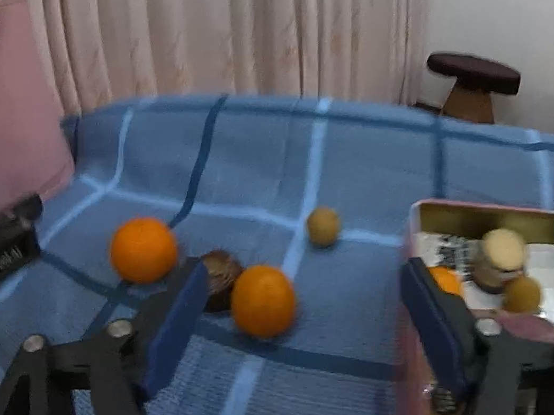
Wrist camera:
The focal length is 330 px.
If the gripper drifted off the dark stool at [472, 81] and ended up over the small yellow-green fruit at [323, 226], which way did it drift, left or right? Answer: left
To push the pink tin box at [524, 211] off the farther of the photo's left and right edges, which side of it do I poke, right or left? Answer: right
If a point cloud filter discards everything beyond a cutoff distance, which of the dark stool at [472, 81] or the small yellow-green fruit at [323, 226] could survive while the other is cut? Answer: the small yellow-green fruit
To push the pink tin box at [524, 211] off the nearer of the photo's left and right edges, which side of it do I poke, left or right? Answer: left
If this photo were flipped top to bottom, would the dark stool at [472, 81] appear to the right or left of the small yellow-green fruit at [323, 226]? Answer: right
